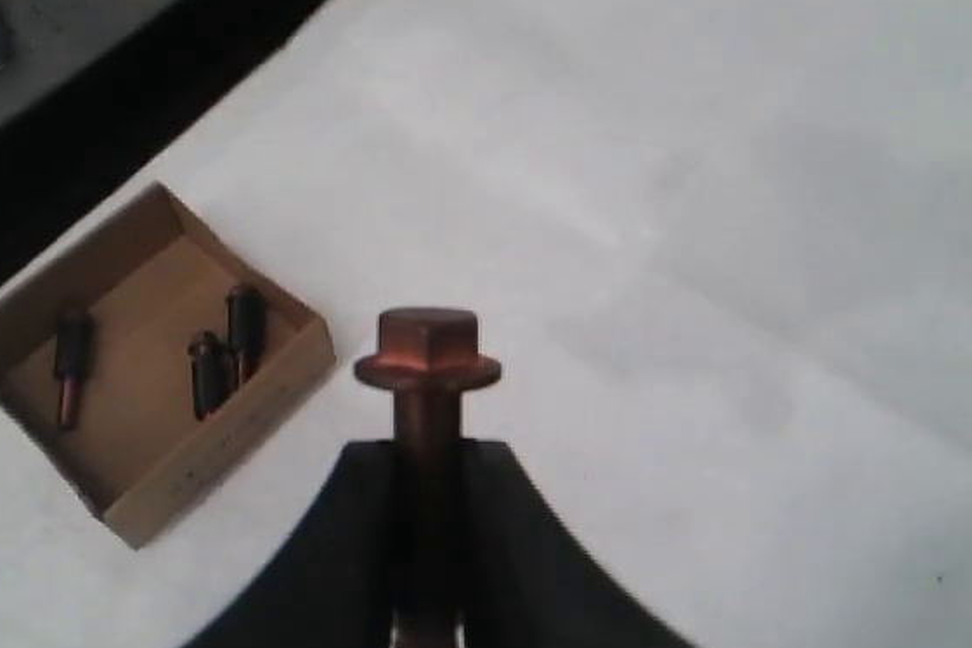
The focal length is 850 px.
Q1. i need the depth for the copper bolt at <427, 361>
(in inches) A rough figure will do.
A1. 4

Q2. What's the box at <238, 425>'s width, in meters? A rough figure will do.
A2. 0.15

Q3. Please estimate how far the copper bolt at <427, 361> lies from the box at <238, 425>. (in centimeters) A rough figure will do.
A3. 37

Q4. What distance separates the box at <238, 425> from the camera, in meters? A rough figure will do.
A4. 0.46

